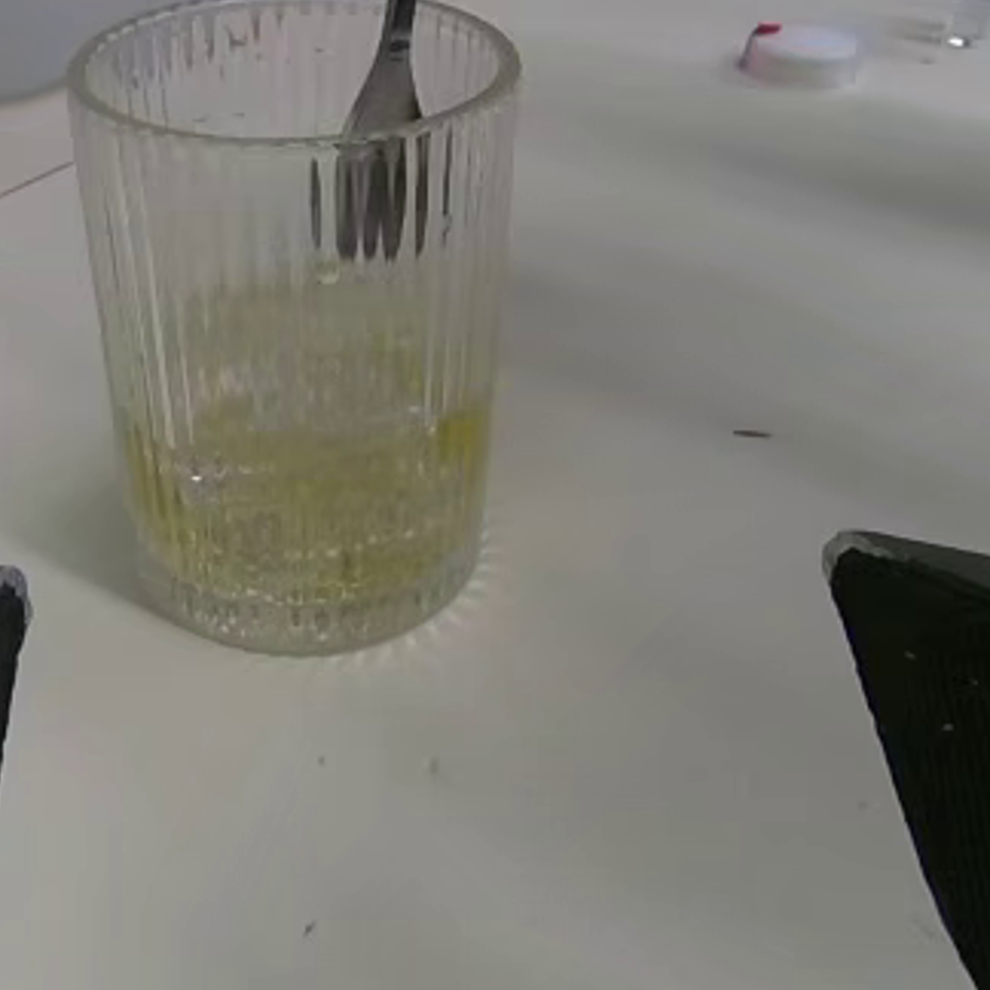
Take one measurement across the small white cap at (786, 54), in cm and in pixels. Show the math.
True size ≈ 3.8 cm
Endpoints: (744, 52), (860, 59)
Size in pixels = √((860 - 744)² + (59 - 52)²) = 116 px
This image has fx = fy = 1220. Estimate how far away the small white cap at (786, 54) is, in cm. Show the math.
Depth = focal length × true size / size in pixels = 1220 × 3.8 / 116 = 40.0 cm
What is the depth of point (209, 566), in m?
0.21
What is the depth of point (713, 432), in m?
0.26
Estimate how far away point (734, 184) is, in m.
0.36
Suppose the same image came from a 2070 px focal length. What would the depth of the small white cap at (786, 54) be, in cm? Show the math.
Depth = focal length × true size / size in pixels = 2070 × 3.8 / 116 = 67.8 cm
